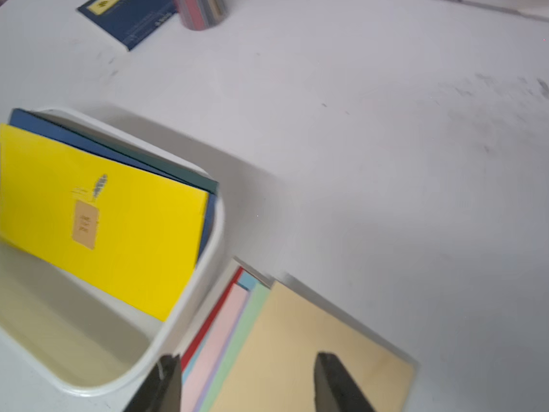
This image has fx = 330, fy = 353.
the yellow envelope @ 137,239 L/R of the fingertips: Left
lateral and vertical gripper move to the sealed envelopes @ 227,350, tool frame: 0.5 inches left, 5.2 inches down
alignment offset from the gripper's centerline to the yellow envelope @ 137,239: 3.4 inches left, 2.5 inches down
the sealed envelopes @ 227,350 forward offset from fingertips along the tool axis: 4.4 inches
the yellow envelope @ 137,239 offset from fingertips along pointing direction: 6.0 inches
